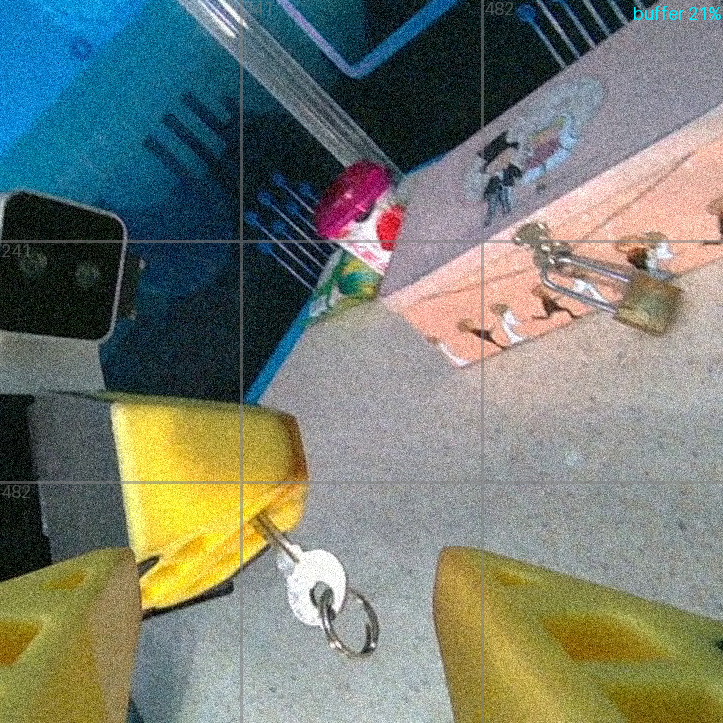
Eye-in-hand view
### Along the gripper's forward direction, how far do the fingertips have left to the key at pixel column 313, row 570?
Counting only the direction the gripper points, the key at pixel column 313, row 570 is ahead of the jaw tips by 25 mm.

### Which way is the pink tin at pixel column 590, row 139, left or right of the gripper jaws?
Horizontally, the pink tin at pixel column 590, row 139 is offset from the gripper to the right.

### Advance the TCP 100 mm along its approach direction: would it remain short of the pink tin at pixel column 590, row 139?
yes

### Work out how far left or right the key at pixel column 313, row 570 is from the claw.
The left-right offset of the key at pixel column 313, row 570 with respect to the end effector is 6 mm to the right.

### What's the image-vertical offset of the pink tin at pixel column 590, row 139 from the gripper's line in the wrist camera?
In the gripper frame, the vertical correction needed to align with the pink tin at pixel column 590, row 139 is 24 mm up.

